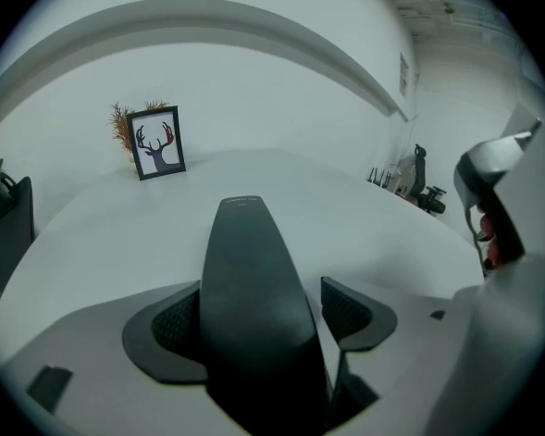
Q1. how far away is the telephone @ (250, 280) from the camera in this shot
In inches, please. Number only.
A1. 3.5

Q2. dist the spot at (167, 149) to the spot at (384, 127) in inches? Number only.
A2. 84.9

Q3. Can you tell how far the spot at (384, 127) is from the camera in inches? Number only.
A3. 50.5

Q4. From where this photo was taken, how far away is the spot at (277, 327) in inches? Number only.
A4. 2.6

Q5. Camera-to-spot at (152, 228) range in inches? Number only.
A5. 6.7

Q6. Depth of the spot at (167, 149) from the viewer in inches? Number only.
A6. 13.1

